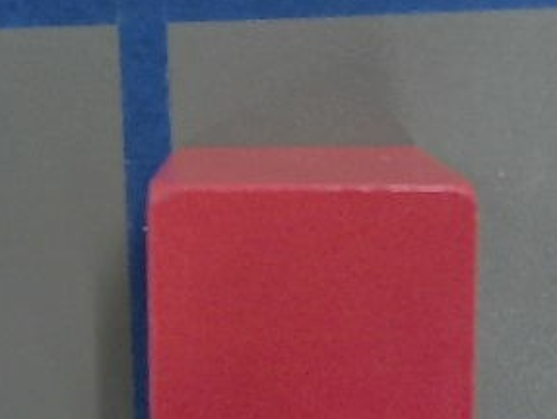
**Question:** In this picture, how far from the camera is point <404, 317>? Answer in centimeters. Answer in JSON.
**Answer:** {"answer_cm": 14.1}

**Question:** Point <389, 61> — depth? Answer in centimeters. Answer in JSON.
**Answer:** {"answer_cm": 18.2}

**Question:** If I'm looking through this camera, how far away is point <136, 227>? Answer in centimeters. Answer in JSON.
**Answer:** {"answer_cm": 18.7}

**Question:** does point <144, 297> sit further than 43 cm away from the lens
Answer in JSON.
**Answer:** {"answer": false}

**Question:** How far off is point <57, 317> from whoever took this picture? Answer in centimeters. Answer in JSON.
**Answer:** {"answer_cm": 19.2}

